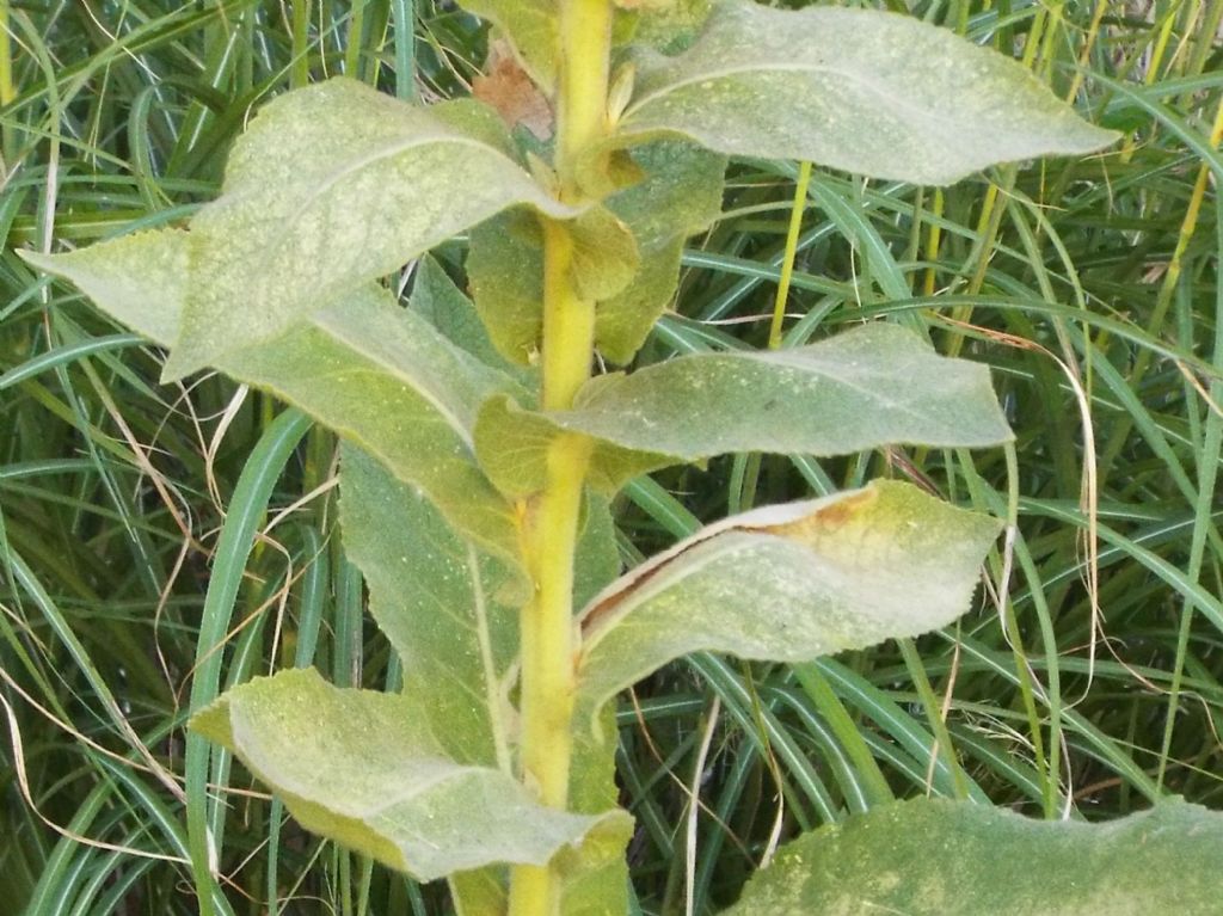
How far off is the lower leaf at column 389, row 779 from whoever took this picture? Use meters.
0.728

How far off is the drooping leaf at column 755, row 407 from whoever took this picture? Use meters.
0.723

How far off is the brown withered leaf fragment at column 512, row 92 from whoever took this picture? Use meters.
0.818

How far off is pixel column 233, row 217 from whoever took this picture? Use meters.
0.638

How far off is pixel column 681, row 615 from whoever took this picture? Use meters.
0.782

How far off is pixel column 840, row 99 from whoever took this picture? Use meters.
0.696

